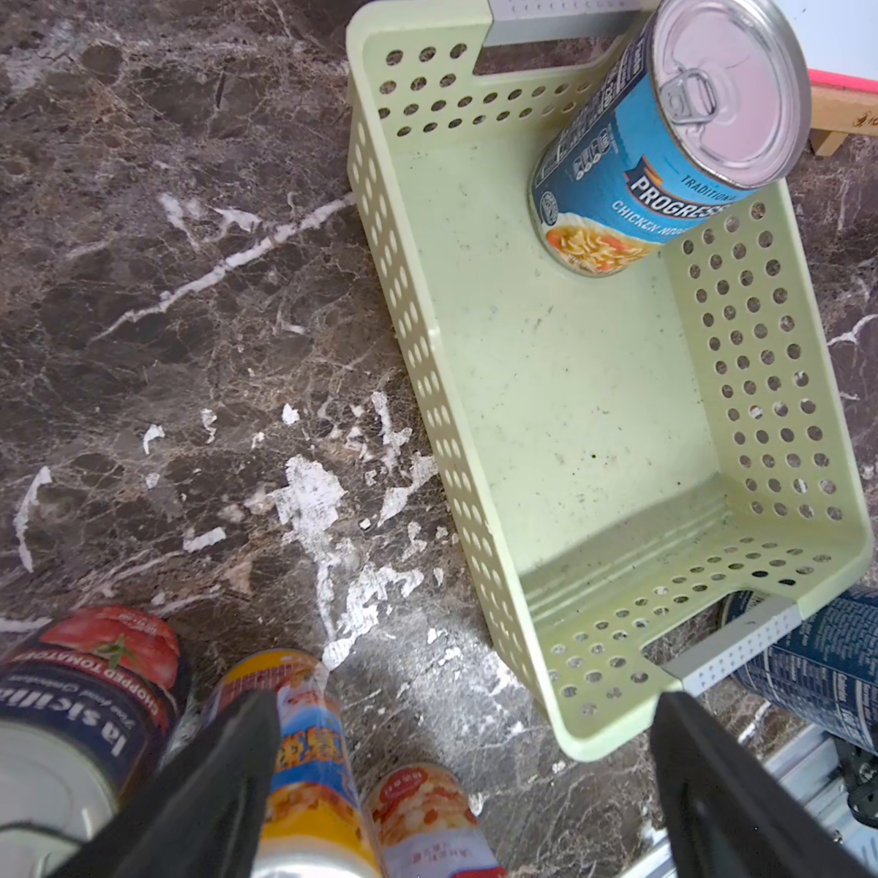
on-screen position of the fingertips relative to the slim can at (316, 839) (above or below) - above
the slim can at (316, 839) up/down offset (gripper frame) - down by 5.2 cm
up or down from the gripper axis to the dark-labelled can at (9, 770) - down
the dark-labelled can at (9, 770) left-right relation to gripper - left
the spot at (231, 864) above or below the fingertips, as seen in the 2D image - below
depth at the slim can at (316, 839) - 12.4 cm
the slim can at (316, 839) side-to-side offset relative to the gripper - left by 3.7 cm
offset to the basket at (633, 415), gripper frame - right by 10.9 cm, down by 4.2 cm, forward by 22.4 cm
